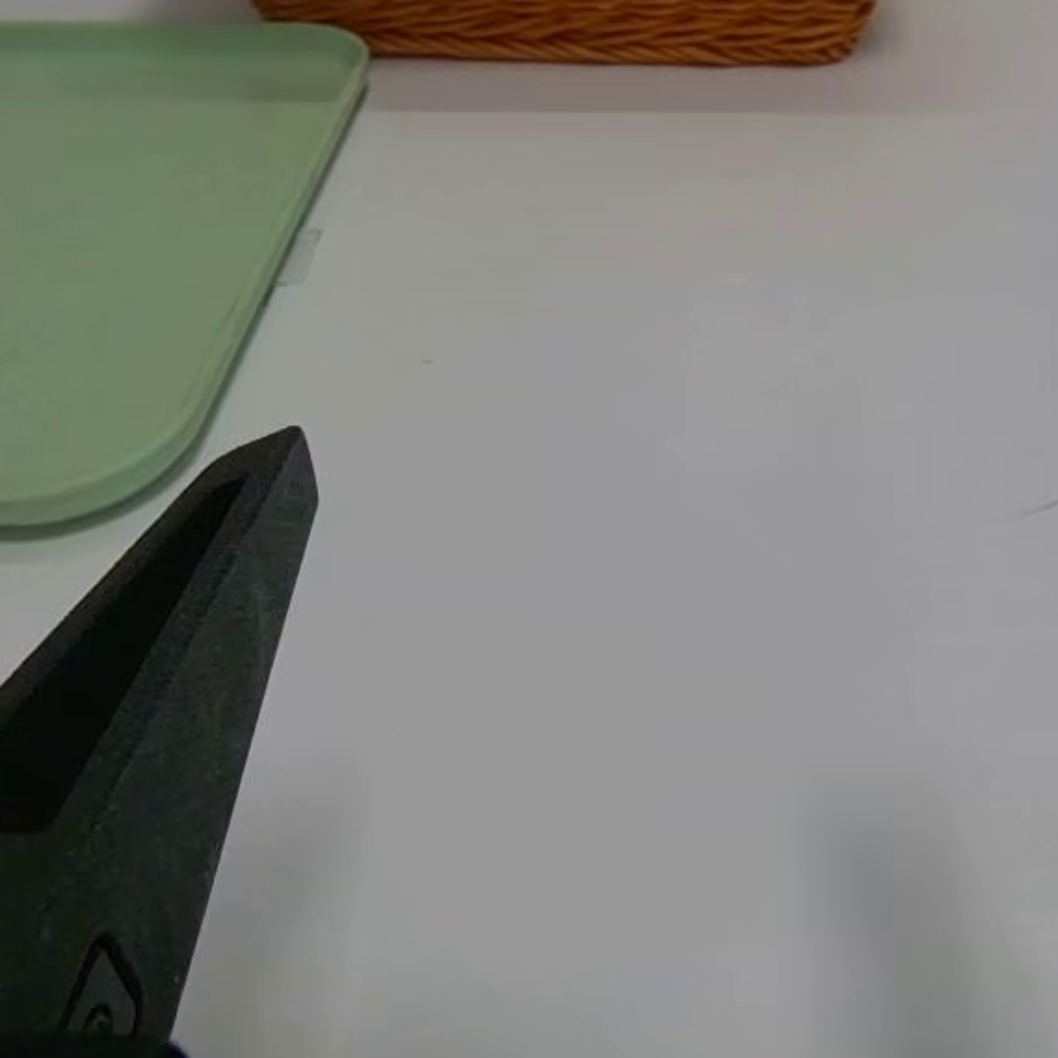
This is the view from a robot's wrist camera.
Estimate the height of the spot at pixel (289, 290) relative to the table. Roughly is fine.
about 0 inches
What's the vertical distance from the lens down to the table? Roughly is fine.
about 7 inches
